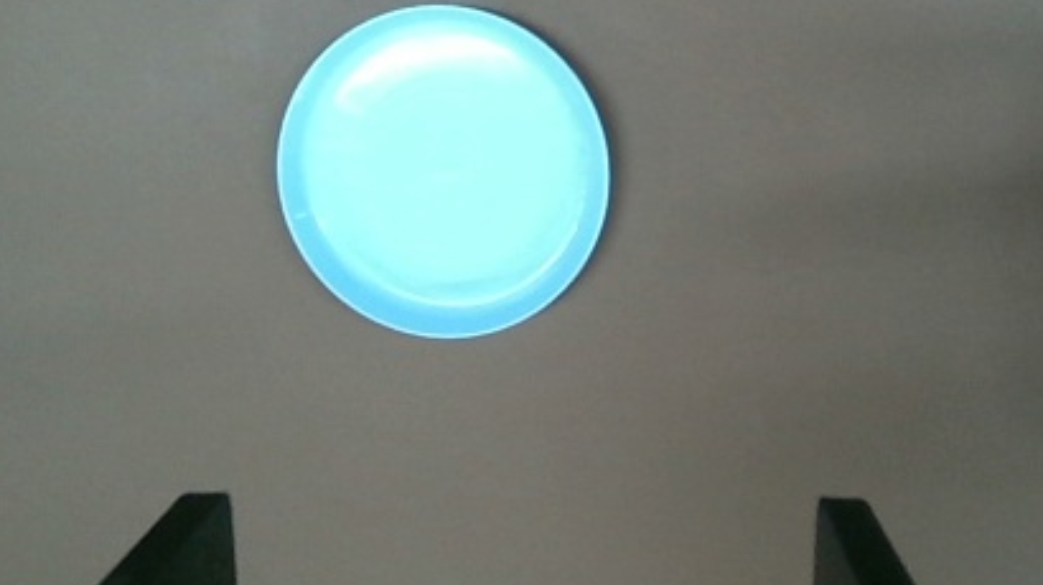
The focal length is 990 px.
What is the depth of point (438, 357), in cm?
58.1
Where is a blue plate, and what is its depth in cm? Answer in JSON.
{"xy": [443, 169], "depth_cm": 55.8}
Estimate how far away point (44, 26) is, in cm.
56.9
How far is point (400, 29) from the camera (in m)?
0.542
